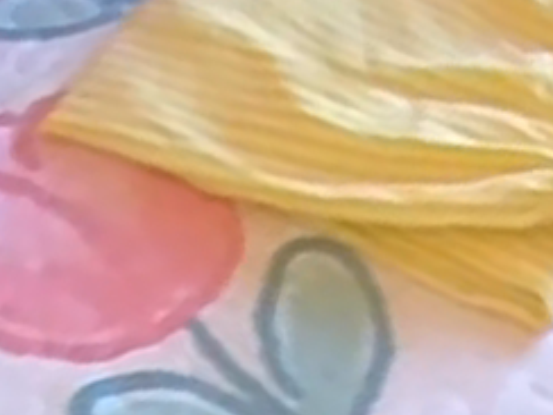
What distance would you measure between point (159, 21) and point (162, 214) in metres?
0.10

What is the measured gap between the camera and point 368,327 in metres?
0.66

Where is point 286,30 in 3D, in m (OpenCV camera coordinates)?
(0.005, -0.082, 0.753)

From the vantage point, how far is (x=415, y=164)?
0.67 m

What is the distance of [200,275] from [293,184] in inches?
2.14

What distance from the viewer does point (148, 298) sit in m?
0.67

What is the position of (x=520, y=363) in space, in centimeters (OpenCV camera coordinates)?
(9.8, 6.3, 64.5)

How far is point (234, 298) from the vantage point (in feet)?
2.20

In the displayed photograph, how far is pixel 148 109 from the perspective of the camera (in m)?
0.72

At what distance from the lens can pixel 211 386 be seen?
64.3cm

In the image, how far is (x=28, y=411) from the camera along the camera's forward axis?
636mm

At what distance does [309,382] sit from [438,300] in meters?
0.06

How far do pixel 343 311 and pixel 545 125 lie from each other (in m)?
0.12

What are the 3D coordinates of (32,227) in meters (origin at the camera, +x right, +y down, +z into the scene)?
(-0.103, 0.008, 0.701)

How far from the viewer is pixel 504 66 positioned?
0.72 metres

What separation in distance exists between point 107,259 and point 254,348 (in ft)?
0.26

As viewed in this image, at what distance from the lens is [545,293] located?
652 millimetres
